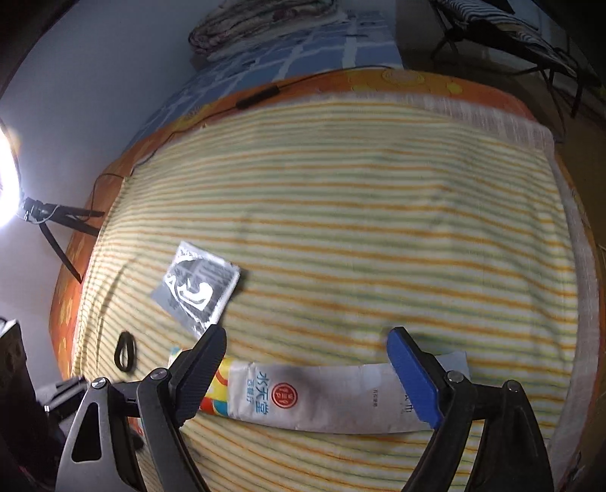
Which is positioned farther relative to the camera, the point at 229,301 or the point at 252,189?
the point at 252,189

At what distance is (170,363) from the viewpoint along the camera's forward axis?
0.487 feet

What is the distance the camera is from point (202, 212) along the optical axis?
196mm

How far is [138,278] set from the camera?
0.649 feet

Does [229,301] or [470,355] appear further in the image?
[229,301]

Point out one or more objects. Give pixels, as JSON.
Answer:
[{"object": "ring light tripod", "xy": [39, 210]}, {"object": "black cable", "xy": [258, 97]}]

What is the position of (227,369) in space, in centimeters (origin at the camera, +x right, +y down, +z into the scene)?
(-4.5, 6.2, 12.0)

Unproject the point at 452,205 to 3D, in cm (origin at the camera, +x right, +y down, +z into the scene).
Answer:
(9.8, -3.8, 12.8)

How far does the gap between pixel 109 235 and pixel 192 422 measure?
309 mm

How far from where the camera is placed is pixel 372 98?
0.183m

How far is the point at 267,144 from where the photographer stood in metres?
0.201

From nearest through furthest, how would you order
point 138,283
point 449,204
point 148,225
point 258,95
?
point 449,204, point 138,283, point 148,225, point 258,95

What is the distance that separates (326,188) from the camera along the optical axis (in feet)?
0.533

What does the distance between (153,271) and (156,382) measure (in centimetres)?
16.4

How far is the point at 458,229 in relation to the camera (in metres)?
0.123

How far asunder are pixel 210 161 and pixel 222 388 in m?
0.220

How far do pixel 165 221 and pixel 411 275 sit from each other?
0.233m

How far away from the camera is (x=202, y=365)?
0.084 m
